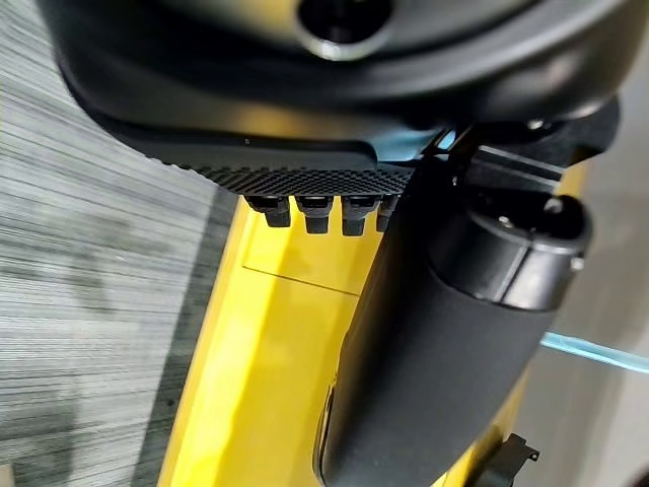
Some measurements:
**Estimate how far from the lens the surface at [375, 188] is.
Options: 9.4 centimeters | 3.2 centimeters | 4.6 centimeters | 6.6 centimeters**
9.4 centimeters

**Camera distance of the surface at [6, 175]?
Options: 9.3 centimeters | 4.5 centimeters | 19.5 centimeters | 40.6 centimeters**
40.6 centimeters

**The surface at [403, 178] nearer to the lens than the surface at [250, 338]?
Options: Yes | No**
Yes

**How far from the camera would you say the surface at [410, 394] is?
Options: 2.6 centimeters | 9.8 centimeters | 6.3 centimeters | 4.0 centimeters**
6.3 centimeters

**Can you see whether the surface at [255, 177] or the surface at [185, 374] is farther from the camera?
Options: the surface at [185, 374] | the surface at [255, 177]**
the surface at [185, 374]

